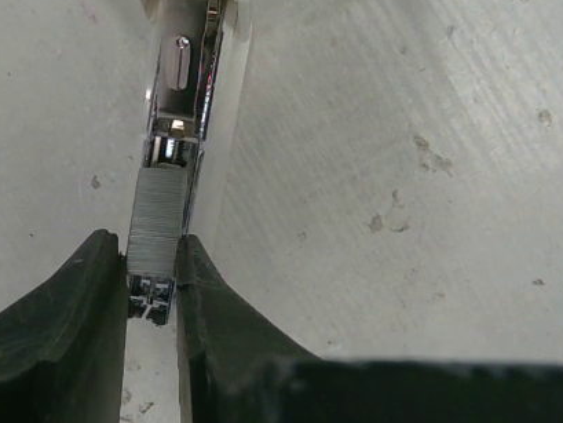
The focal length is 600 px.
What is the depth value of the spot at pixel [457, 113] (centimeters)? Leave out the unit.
19.0
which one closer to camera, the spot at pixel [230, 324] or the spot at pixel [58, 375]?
spot at pixel [58, 375]
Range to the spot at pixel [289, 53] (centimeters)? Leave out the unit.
18.4
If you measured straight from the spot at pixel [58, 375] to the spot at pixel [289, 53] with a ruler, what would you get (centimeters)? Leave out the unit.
14.1
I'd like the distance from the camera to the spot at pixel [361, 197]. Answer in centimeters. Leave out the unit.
19.5
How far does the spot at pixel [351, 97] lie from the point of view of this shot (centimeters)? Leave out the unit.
18.7
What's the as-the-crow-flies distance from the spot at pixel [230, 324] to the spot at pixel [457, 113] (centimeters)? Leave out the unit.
12.6
